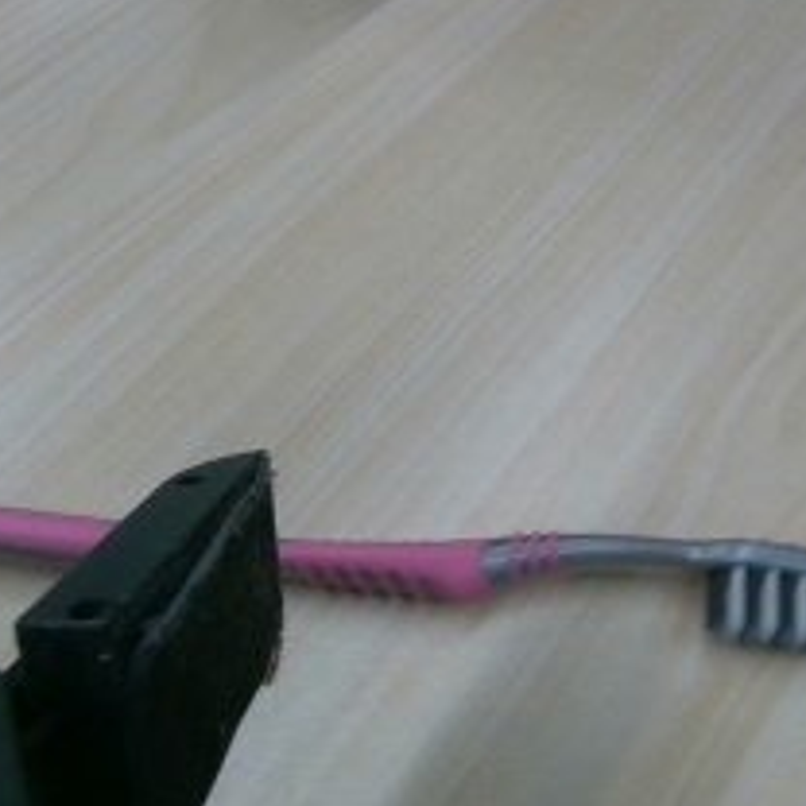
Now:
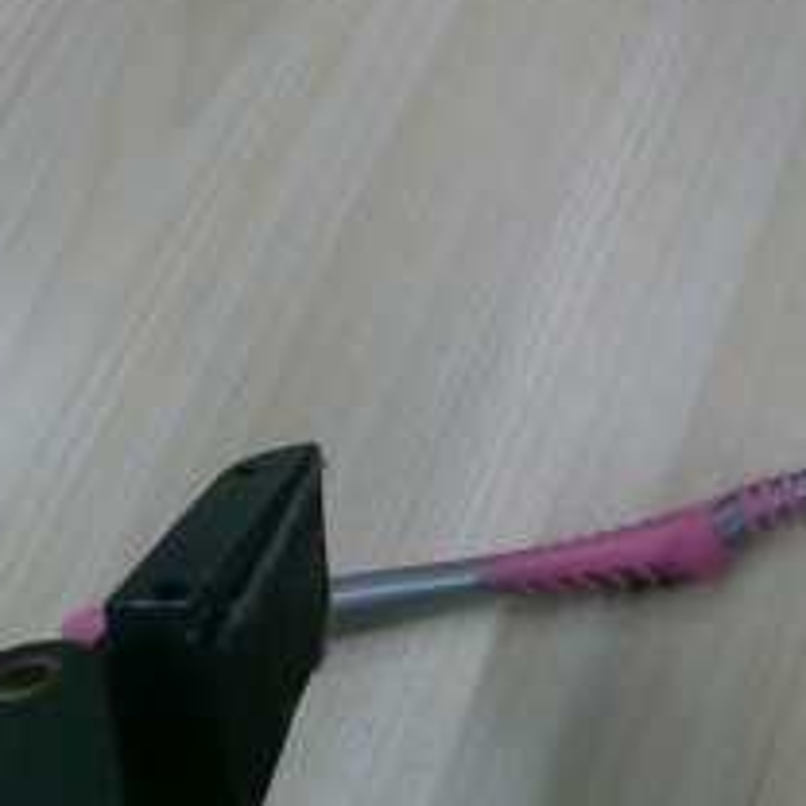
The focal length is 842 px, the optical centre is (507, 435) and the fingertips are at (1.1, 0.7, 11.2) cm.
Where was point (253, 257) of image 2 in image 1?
[182, 256]
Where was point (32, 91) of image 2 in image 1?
[46, 78]
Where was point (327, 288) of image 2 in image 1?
[235, 297]
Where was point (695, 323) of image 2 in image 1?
[529, 400]
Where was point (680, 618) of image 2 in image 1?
[435, 635]
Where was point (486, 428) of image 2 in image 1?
[326, 439]
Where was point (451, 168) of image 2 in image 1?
[372, 231]
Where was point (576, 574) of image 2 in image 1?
[352, 569]
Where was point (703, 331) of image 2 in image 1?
[534, 408]
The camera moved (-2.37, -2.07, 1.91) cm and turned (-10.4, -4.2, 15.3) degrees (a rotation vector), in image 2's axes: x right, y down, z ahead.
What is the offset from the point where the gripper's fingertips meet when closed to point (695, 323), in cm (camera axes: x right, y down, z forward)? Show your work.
In image 1: (529, 400)
Lens distortion: small
With the camera's turn undone = (529, 400) rotated by (10.4, 4.2, -15.3) degrees = (561, 232)
Parallax in x = 561 − 695 = -134 px
Pixels from centre = 561 − 507 = 54 px
Depth = (focal length × move right − pixels from centre × move ahead) / parallax = (842 × (-2.37) − 54 × 1.91) / (-134) = (-1995.54 − 103.14) / (-134) = -2098.68 / (-134) = 15.7 cm
Right of the camera = (x − centre x) × depth / focal length = (695 − 507) × 15.7 / 842 = 3.5 cm
Down from the camera = (y − centre y) × depth / focal length = (323 − 435) × 15.7 / 842 = -2.1 cm
Offset = (right, down, depth) − fingertips = (3.5, -2.1, 15.7) − (1.1, 0.7, 11.2) = (2.4, -2.8, 4.5) cm
Between the fingers? no
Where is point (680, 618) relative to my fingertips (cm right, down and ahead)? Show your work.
In image 1: (435, 635)
Lens distortion: small
With the camera's turn undone = (435, 635) rotated by (10.4, 4.2, -15.3) degrees = (531, 483)
Parallax in x = 531 − 680 = -149 px
Pixels from centre = 531 − 507 = 24 px
Depth = (focal length × move right − pixels from centre × move ahead) / parallax = (842 × (-2.37) − 24 × 1.91) / (-149) = (-1995.54 − 45.84) / (-149) = -2041.38 / (-149) = 13.7 cm
Right of the camera = (x − centre x) × depth / focal length = (680 − 507) × 13.7 / 842 = 2.8 cm
Down from the camera = (y − centre y) × depth / focal length = (618 − 435) × 13.7 / 842 = 3.0 cm
Offset = (right, down, depth) − fingertips = (2.8, 3.0, 13.7) − (1.1, 0.7, 11.2) = (1.7, 2.3, 2.5) cm
Between the fingers? no
